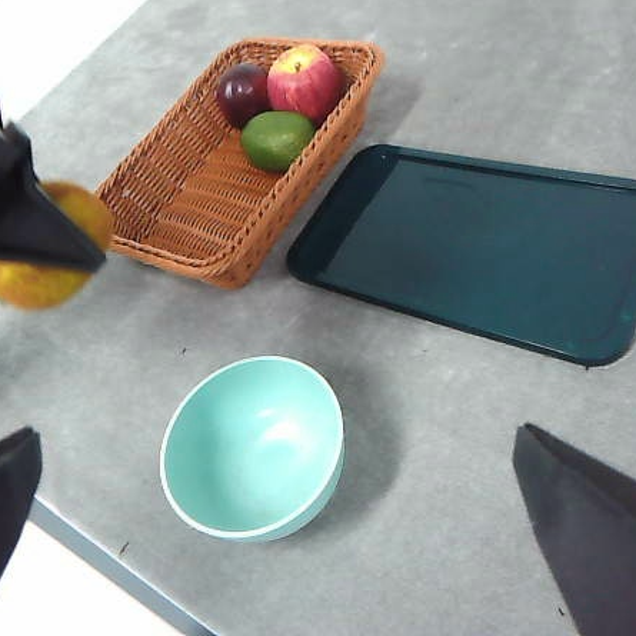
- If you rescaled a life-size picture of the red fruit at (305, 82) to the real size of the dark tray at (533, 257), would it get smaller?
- No.
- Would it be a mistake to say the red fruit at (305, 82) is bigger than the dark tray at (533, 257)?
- Yes.
